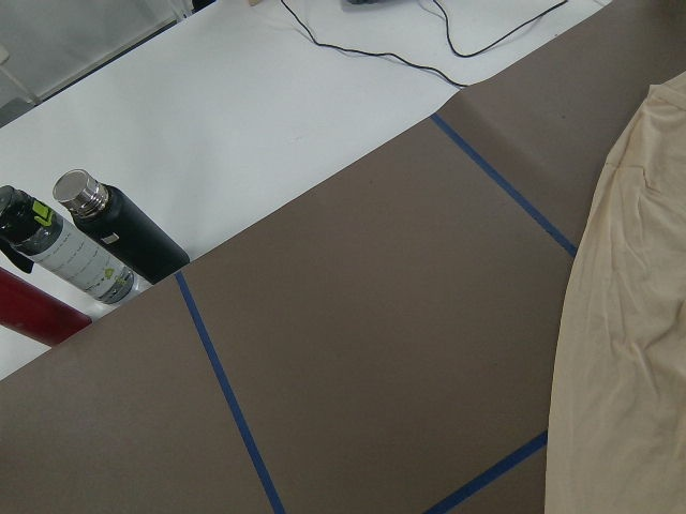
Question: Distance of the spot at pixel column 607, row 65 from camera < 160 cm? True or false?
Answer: True.

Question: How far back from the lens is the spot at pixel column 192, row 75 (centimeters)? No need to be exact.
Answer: ~101 cm.

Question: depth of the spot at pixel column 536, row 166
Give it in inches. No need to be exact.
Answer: ~24 in.

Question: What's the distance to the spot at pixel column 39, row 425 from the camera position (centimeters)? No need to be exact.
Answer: ~59 cm.

